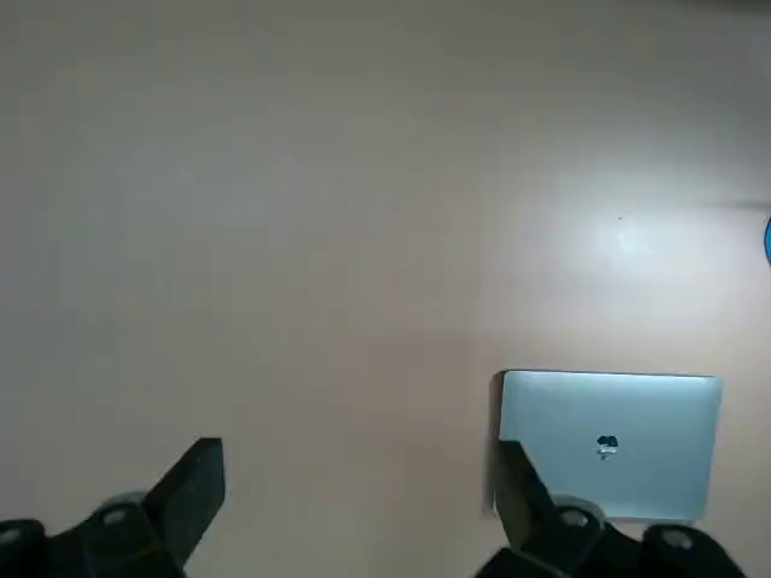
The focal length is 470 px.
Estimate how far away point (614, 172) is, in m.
0.609
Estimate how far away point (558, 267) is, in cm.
62.5
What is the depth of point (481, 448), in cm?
65.7
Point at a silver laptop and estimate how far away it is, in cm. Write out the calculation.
Pixel: (622, 442)
Edge pixels: (606, 514), (611, 373)
Span in pixels = sqrt((611 - 606)**2 + (514 - 373)**2) = 141 px
Physical span ~ 20.5 cm
Depth = focal length * physical span / span in pixels = 470 * 20.5 / 141 = 68.3 cm
